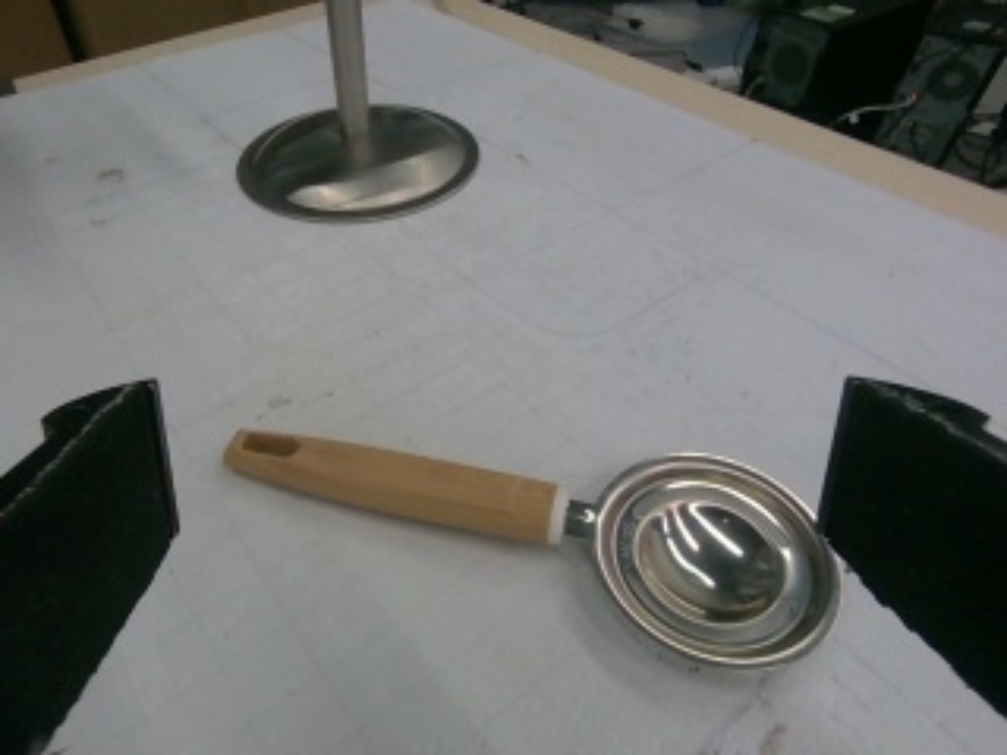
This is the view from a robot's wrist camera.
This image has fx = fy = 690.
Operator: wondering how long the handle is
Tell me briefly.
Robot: I'd put the handle at 12.8 cm.
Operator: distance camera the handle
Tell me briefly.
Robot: The camera is 22.6 cm from the handle.
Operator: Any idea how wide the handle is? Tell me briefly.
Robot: About 2.1 cm.
